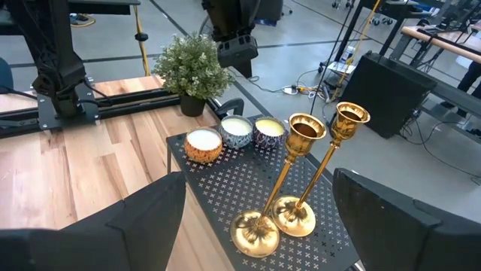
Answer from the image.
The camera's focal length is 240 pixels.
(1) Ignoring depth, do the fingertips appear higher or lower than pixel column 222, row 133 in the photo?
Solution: lower
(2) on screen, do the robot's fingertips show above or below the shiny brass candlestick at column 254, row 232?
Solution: above
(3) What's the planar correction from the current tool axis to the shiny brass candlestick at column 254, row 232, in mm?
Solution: 10 to the right and 173 down
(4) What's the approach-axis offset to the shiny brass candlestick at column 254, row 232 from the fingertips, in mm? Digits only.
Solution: 159
